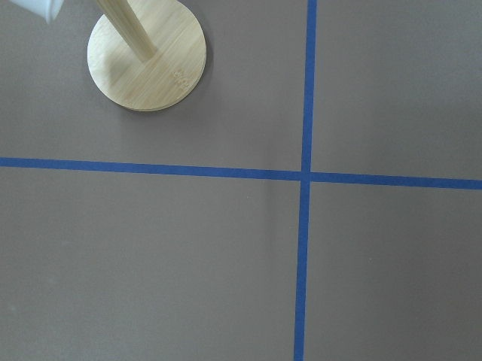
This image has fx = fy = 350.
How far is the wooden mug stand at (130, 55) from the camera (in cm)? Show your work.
Actual size ~ 12.7 cm
Edges: (87, 55), (205, 55)
Apparent size = 205 - 87 = 118 px
Depth = focal length * actual size / apparent size = 350 * 12.7 / 118 = 37.7 cm
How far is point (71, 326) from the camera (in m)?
0.365
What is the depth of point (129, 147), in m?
0.377
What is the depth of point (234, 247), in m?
0.365
